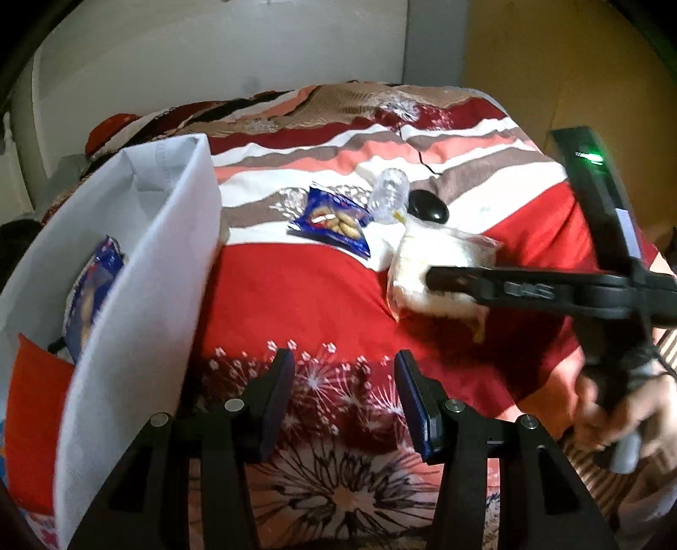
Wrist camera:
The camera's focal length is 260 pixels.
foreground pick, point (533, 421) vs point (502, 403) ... Point (533, 421).
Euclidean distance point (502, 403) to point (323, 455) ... 147mm.
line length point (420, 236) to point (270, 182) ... 188mm.
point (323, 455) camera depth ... 143mm.
